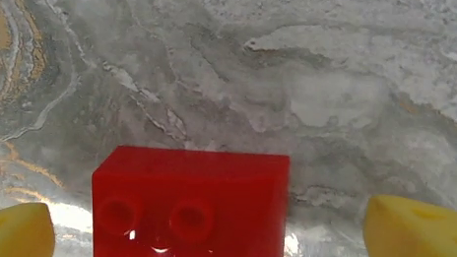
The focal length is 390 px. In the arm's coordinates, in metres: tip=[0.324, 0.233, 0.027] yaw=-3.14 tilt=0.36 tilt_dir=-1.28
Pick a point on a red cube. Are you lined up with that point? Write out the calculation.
Red cube: pixel (190, 222)
Going straight down, the gripper lands at: (208, 217)
Offset right in the picture: about -0.003 m
Offset up in the picture: about 0.002 m
Picture right, in the arm's axes = (cos(yaw), sin(yaw)) = (cos(-3.14), sin(-3.14)) = (-1.000, -0.002)
Picture up, in the arm's axes = (-sin(yaw), cos(yaw)) = (0.002, -1.000)
Move = offset right * picture right + offset up * picture up = -0.003 * (-1.000, -0.002) + 0.002 * (0.002, -1.000) = (0.003, -0.002) m
New position = tip + move = (0.324, 0.233) + (0.003, -0.002) = (0.327, 0.231) m
Distance to move = sqrt(0.003^2 + (-0.002)^2) = 0.004 m
Lined up (within 0.02 m)? 0.004 < 0.02, so yes
